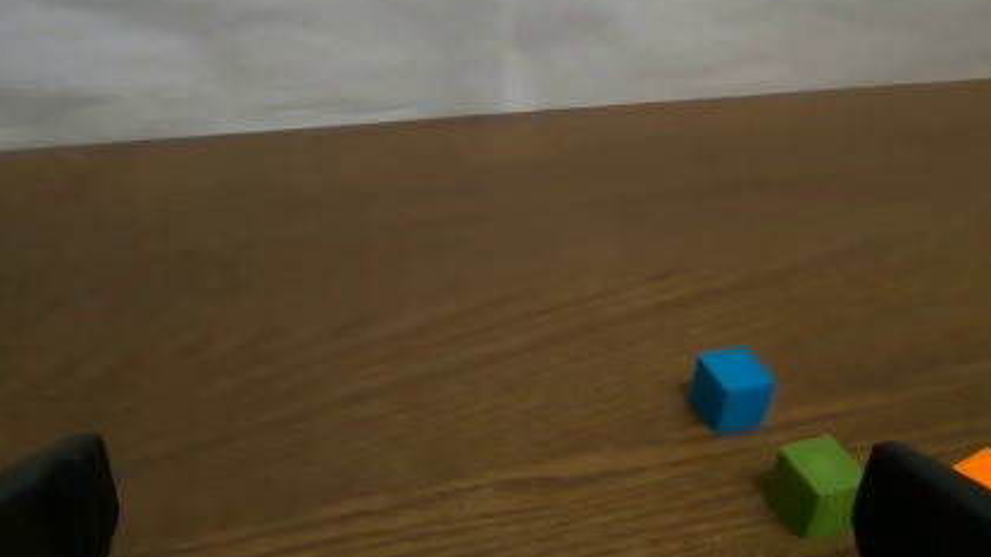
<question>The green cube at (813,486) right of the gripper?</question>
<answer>Yep.</answer>
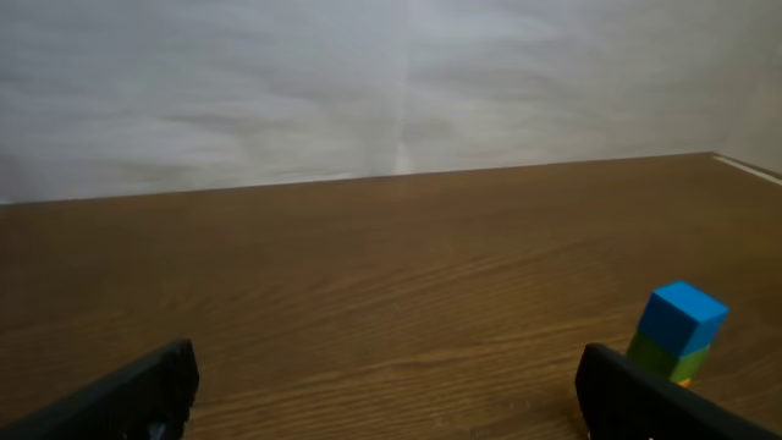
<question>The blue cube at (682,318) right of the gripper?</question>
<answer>Yep.</answer>
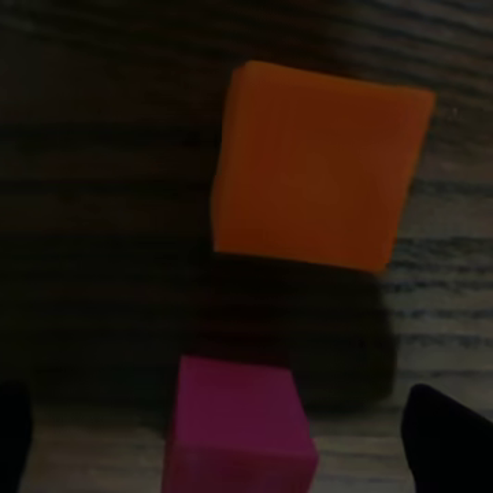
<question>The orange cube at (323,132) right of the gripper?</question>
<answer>Yep.</answer>
